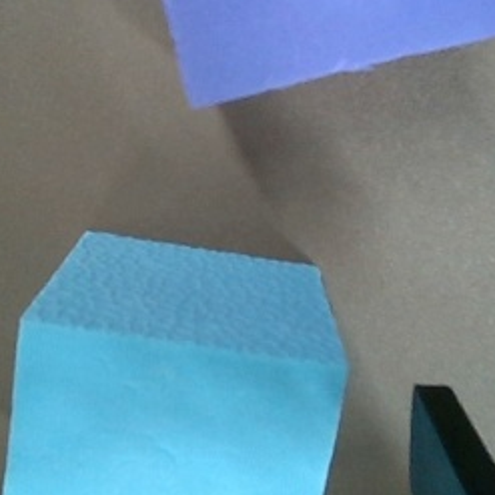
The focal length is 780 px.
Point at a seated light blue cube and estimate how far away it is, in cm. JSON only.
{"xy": [181, 371], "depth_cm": 14.1}
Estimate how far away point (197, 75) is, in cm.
13.1
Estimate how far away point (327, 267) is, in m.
0.197
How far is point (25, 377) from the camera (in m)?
0.141
